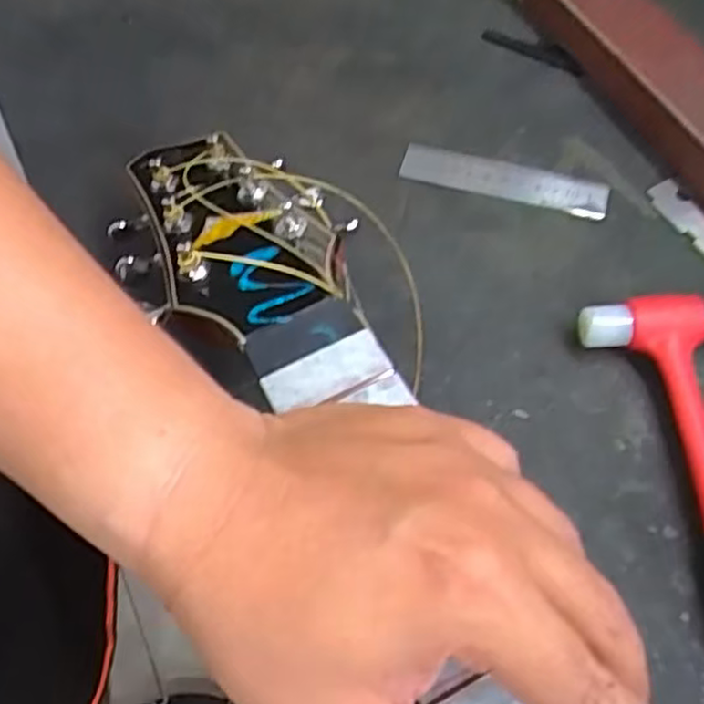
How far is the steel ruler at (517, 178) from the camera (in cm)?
41.8
